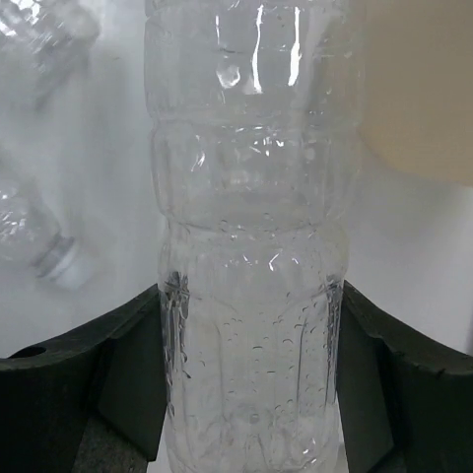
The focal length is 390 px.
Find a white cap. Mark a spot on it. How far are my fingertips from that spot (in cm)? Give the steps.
Where the fingertips would meet: at (254, 283), depth ≈ 14.9 cm
White cap: at (74, 270), depth ≈ 25.4 cm
Ahead = object depth − fingertip depth = 25.4 − 14.9 = 10.5 cm
Right of the fingertips ≈ -12.3 cm
Down from the fingertips ≈ 0.5 cm
Straight-line distance = √(ahead² + right² + down²) = √(10.5² + (-12.3)² + 0.5²) = 16.2 cm
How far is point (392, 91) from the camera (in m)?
0.285
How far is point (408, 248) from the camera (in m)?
0.481
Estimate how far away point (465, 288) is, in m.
0.570
